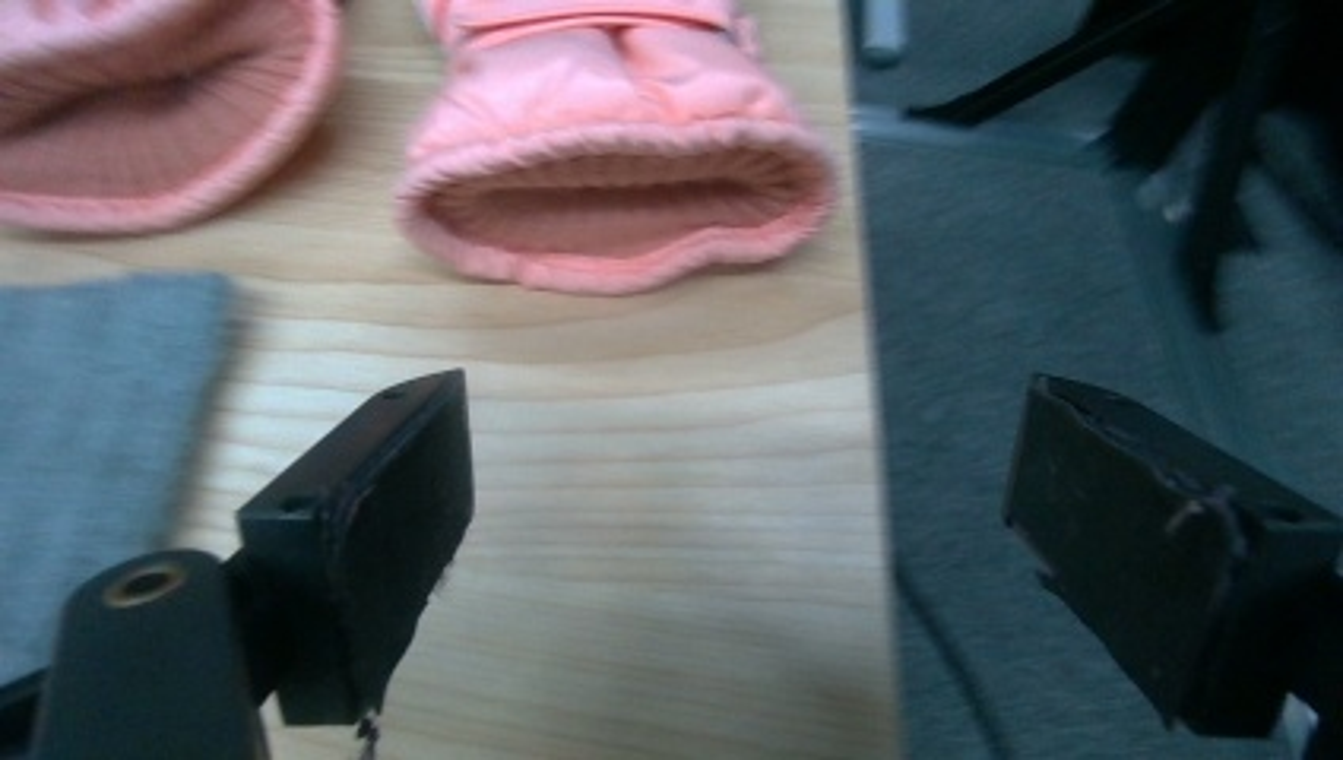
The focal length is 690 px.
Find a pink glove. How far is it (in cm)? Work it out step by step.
Position in the image: (622, 166)
Endpoints: (410, 147), (821, 147)
Size in the image = 821 - 410 = 411 px
Real size ≈ 8.8 cm
Depth = focal length · real size / size in the image = 690 · 8.8 / 411 = 14.8 cm
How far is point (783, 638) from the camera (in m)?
0.133
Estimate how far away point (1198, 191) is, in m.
0.974
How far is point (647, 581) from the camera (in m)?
0.138
